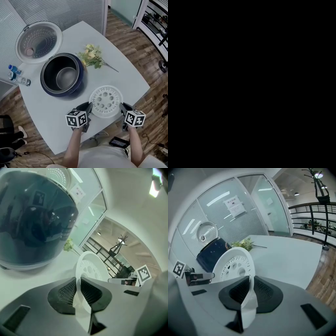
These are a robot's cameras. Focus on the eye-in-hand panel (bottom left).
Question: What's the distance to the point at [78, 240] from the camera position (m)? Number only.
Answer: 2.02

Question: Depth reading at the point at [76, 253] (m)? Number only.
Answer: 0.43

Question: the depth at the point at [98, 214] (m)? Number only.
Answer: 1.63

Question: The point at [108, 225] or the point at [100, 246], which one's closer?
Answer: point at [100, 246]

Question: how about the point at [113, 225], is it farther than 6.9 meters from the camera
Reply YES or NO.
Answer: NO

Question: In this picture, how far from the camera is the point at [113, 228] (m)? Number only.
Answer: 3.43

